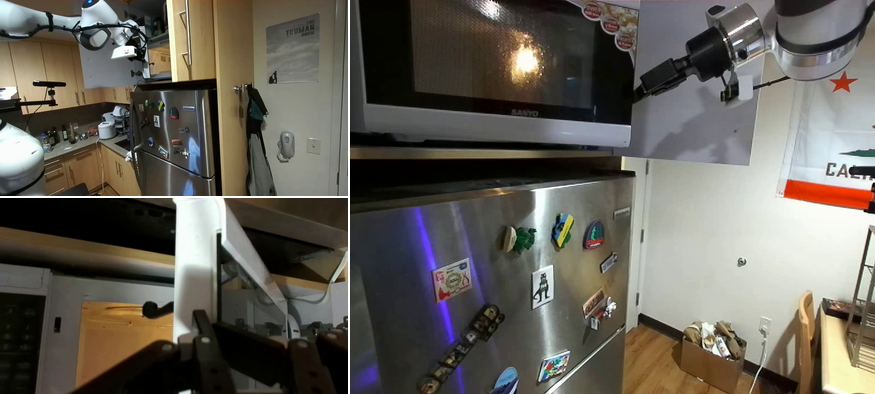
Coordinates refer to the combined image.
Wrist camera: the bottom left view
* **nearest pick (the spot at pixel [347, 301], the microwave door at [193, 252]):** The microwave door at [193, 252].
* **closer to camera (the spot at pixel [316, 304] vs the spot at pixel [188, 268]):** The spot at pixel [188, 268].
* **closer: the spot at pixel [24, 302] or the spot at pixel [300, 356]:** The spot at pixel [300, 356].
